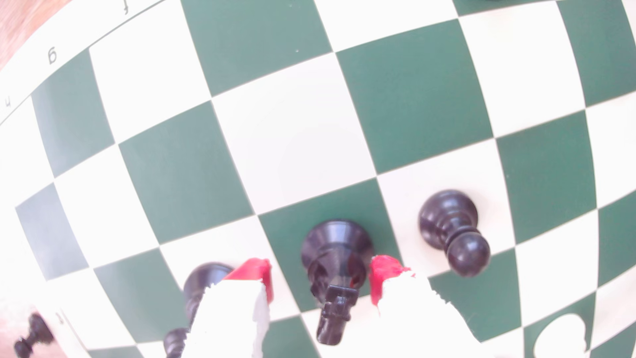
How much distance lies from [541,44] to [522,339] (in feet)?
0.356

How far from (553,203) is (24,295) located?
0.236m

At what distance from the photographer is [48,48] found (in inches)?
4.31

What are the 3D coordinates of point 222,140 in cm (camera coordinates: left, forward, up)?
(2.8, 11.6, 1.1)

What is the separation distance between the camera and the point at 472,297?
125mm

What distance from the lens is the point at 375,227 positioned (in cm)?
12.0

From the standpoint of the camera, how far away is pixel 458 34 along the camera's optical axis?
4.07 inches

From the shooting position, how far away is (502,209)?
116 mm

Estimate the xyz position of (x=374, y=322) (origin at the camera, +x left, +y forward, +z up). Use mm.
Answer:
(-18, 129, -48)

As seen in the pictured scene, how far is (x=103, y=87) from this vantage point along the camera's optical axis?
0.371 feet

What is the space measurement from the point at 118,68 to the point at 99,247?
0.065m

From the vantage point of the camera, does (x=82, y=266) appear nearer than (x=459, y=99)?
No

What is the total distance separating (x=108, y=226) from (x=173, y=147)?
0.041 meters

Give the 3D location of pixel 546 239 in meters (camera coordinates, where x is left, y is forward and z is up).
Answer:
(-0.077, 0.118, -0.020)

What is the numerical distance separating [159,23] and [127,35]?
0.041 feet

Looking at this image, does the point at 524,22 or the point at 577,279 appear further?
the point at 577,279

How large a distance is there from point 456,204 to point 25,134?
0.526 feet

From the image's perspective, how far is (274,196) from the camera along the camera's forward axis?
119 mm

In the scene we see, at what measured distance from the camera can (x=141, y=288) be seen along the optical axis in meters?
0.132

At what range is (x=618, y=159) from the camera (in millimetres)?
108

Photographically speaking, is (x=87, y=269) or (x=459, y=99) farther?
(x=87, y=269)
